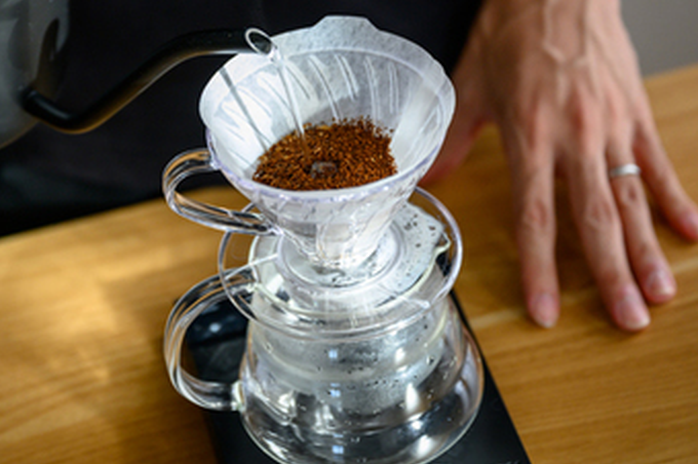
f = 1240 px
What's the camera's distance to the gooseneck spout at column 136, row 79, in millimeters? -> 537 millimeters.
